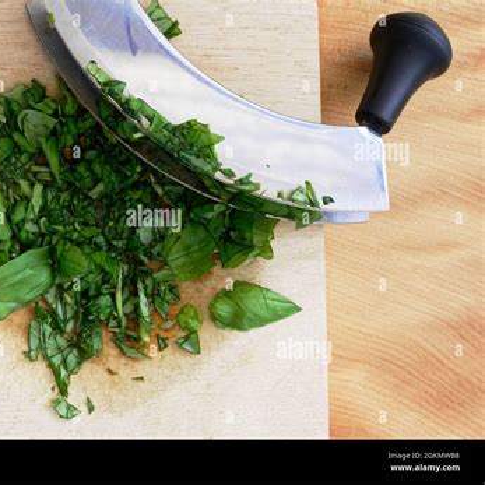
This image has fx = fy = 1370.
The whole basil leaf at pixel (10, 287) lies at roughly 27.1 inches from the camera.
Along the camera's viewing axis, the black handle knob at pixel (401, 66) is 27.1 inches out.
Measured in 3D, the distance from the black handle knob at pixel (401, 66) to the whole basil leaf at pixel (10, 287) is 8.9 inches.
From where the picture was taken, point (263, 30) is about 27.9 inches away.
Between point (263, 30) and point (401, 30), the distance is 2.8 inches.
